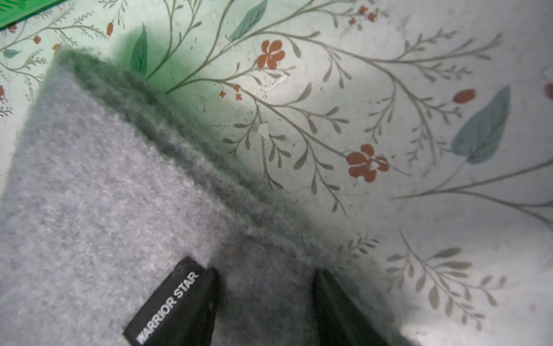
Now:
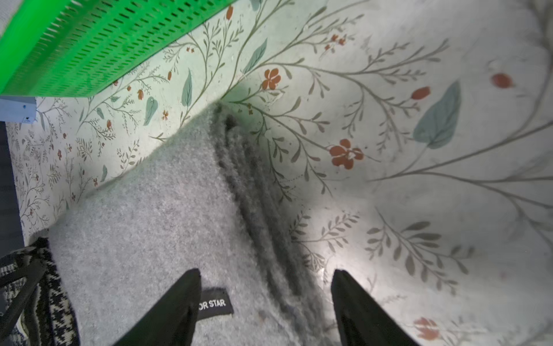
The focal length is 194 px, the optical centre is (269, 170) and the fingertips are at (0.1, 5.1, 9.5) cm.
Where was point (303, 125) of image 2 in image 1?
[313, 121]
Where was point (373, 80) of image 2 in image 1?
[409, 72]
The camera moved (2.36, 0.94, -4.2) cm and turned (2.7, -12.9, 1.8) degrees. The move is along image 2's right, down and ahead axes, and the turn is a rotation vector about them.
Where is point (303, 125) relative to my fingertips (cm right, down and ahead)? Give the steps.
Match in image 1: (313, 121)
Lens distortion: small
Corrected for the turn = (313, 121) rotated by (-2.7, 12.9, -1.8) degrees = (360, 125)
Disparity in x = 360 - 303 = 57 px
Pixels from centre = 360 - 269 = 91 px
Depth = (focal length * move right - pixels from centre * move ahead) / disparity = (194 * 2.36 - 91 * (-4.2)) / 57 = (457.84 - (-382.2)) / 57 = 840.04 / 57 = 14.7 cm
Right of the camera ~ 2.6 cm
Down from the camera ~ -3.2 cm
Offset = (right, down, depth) - fingertips = (2.6, -3.2, 14.7) - (0.1, 5.1, 9.5) = (2.5, -8.3, 5.2) cm
Between the fingers? no
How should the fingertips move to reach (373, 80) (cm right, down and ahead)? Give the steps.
Match in image 1: (409, 72)
Lens distortion: small
Corrected for the turn = (409, 72) rotated by (-2.7, 12.9, -1.8) degrees = (480, 57)
Disparity in x = 480 - 373 = 107 px
Pixels from centre = 480 - 269 = 211 px
Depth = (focal length * move right - pixels from centre * move ahead) / disparity = (194 * 2.36 - 211 * (-4.2)) / 107 = (457.84 - (-886.2)) / 107 = 1344.04 / 107 = 12.6 cm
Right of the camera ~ 6.9 cm
Down from the camera ~ -5.4 cm
Offset = (right, down, depth) - fingertips = (6.9, -5.4, 12.6) - (0.1, 5.1, 9.5) = (6.8, -10.5, 3.1) cm
Between the fingers? no
